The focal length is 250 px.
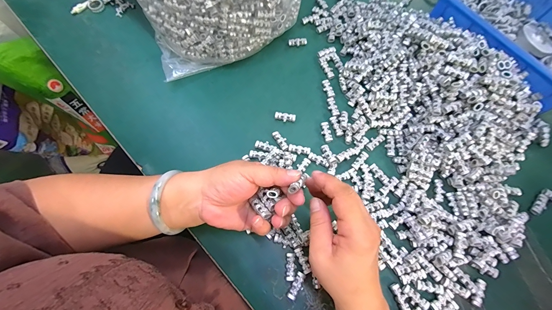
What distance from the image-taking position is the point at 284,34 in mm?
419

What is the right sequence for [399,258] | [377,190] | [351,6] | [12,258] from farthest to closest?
[351,6]
[377,190]
[399,258]
[12,258]

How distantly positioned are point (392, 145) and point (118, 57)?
42.9cm

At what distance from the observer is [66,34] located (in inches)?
15.59

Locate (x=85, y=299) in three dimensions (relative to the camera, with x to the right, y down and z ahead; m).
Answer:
(-0.124, 0.094, 0.164)

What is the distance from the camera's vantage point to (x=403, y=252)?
30.3 cm

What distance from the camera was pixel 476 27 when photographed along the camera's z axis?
366 mm

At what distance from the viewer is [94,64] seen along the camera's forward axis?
38.2cm

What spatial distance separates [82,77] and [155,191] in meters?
0.258

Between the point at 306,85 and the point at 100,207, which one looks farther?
the point at 306,85

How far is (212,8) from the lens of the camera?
0.317 metres

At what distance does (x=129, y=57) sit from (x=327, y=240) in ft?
1.268

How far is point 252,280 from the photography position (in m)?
0.294

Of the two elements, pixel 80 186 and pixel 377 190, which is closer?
pixel 80 186

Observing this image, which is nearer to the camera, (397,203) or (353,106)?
(397,203)

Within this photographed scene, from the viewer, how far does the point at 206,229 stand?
313 mm

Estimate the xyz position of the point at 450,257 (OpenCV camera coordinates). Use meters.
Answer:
(0.207, 0.121, 0.298)

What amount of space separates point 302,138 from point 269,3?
0.188m

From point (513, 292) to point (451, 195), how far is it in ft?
0.404

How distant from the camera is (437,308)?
283 millimetres

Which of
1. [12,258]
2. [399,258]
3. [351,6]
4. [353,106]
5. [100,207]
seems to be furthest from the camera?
[351,6]

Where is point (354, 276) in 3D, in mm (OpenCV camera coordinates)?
(67, 103, 213)

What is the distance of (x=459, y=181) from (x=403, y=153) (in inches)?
2.94
